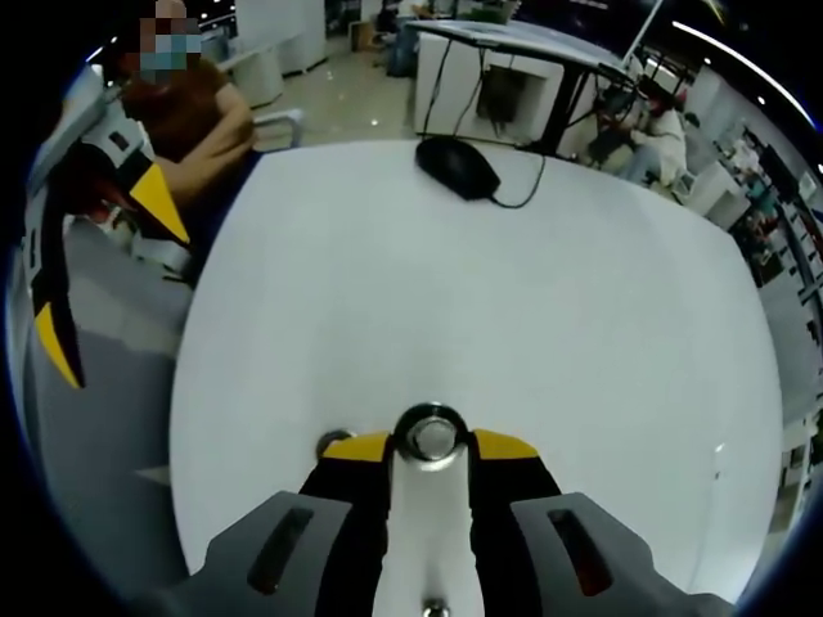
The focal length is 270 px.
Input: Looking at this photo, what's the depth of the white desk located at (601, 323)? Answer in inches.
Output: 8.4 inches
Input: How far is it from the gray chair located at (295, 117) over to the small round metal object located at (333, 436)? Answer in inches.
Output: 34.7 inches
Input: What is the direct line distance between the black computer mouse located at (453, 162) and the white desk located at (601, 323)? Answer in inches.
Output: 8.6 inches
